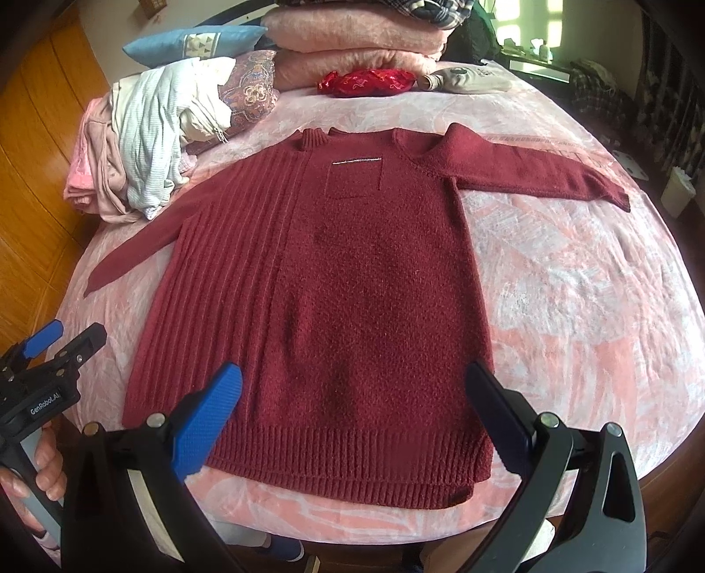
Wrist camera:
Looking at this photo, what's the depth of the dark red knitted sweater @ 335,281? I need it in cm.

31.5 centimeters.

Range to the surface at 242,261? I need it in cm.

35.9 centimeters.

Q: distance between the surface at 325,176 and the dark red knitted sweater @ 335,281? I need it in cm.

20.5 centimeters.

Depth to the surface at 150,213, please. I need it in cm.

51.2 centimeters.

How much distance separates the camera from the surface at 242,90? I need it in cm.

50.6 centimeters.

